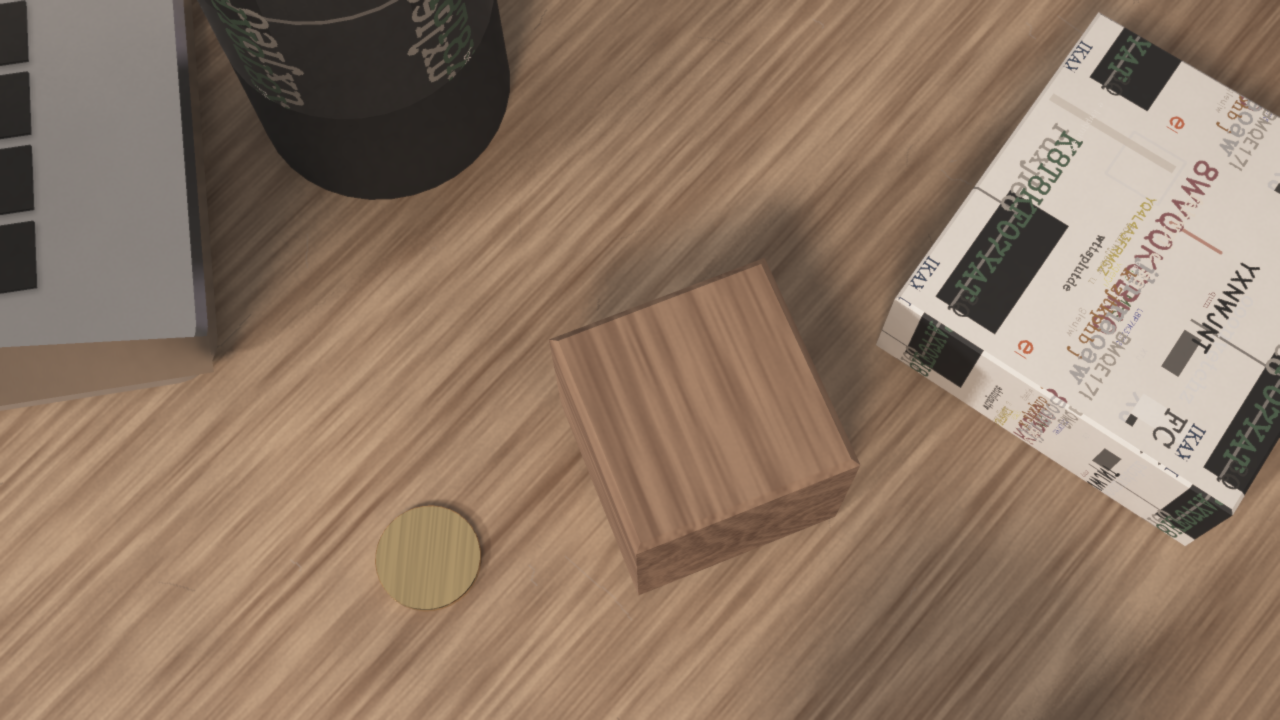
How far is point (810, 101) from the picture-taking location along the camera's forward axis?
0.365m

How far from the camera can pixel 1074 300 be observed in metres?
0.316

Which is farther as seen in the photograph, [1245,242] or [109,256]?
[109,256]

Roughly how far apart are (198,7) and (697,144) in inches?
4.98

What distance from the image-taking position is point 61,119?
352mm

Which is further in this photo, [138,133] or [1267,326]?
[138,133]

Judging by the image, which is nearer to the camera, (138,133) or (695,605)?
(695,605)

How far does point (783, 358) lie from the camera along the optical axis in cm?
29.6

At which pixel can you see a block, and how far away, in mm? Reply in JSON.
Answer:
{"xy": [703, 425], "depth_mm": 292}

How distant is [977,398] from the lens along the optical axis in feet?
1.094

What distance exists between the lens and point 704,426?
29.2cm

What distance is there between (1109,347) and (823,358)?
2.47 inches

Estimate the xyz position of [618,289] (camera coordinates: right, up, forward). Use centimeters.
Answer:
(-0.5, 1.6, 35.0)

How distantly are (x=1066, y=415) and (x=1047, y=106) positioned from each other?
68 mm

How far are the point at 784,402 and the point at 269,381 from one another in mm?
121

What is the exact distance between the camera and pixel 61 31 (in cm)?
35.9

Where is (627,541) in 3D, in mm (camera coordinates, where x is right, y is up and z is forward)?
(-2, -35, 295)

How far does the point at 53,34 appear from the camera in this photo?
1.178 feet
